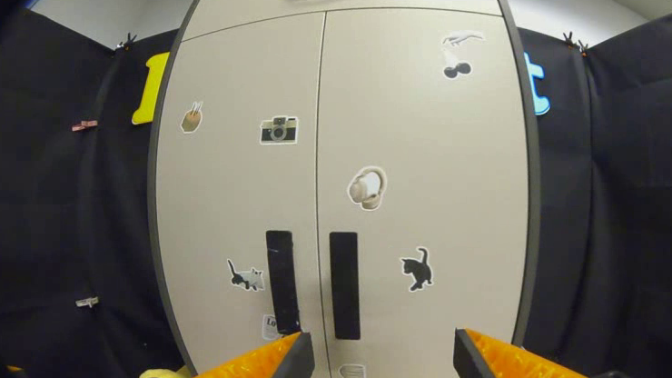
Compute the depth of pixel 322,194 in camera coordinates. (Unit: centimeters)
~34.0 cm
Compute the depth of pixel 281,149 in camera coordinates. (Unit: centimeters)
~35.0 cm
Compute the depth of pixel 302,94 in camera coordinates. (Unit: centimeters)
~34.7 cm
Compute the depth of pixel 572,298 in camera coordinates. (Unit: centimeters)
~74.0 cm
